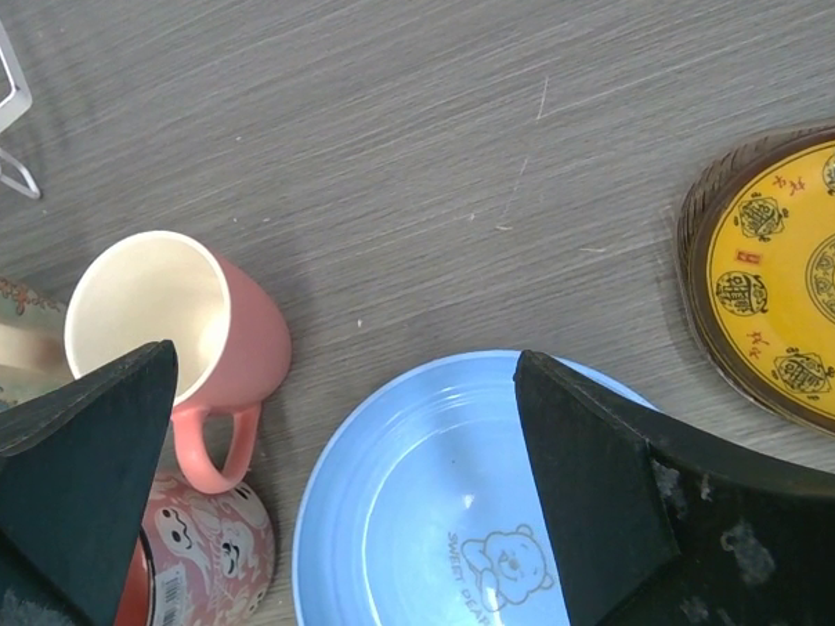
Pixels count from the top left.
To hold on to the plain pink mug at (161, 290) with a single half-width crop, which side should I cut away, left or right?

right

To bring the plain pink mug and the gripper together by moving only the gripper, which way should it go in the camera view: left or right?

left

